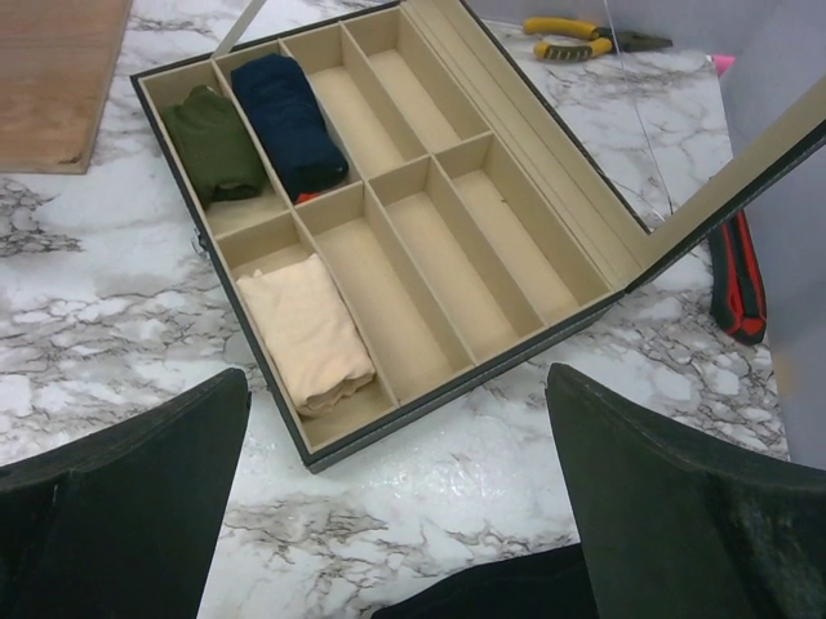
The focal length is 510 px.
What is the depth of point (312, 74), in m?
0.473
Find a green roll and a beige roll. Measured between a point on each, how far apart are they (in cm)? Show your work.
Green roll: at (213, 145), depth ≈ 37.7 cm
Beige roll: at (310, 329), depth ≈ 32.5 cm
Gap across the image ≈ 16.0 cm
Depth gap = 37.7 − 32.5 = 5.2 cm
Total distance = √(gap across the image² + depth gap²) = √(16.0² + 5.2²) = 16.8 cm
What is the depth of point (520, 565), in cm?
32.2
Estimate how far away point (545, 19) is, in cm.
52.2
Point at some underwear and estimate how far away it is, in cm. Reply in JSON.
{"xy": [291, 119], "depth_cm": 38.8}
